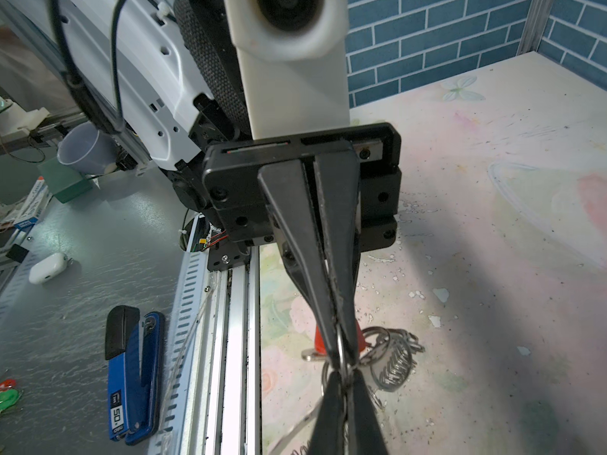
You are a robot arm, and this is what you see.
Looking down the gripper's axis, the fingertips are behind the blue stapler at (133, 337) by 185mm.
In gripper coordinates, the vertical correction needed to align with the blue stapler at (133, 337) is 181mm down.
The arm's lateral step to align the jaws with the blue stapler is 278mm left.
